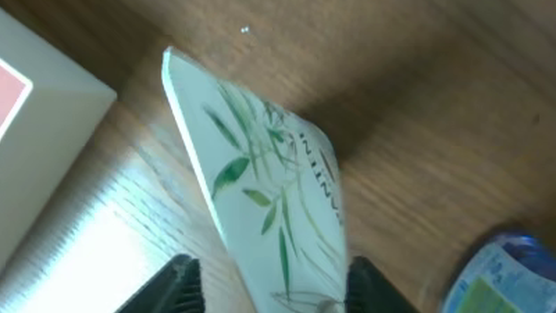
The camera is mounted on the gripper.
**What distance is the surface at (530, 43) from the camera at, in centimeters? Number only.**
26.7

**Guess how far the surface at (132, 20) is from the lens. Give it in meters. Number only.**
0.279

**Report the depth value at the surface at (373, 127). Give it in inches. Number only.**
10.9

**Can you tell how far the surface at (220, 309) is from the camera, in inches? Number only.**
11.5

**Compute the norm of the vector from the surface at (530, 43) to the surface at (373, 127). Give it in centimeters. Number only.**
10.5

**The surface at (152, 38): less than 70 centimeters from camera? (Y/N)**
Y

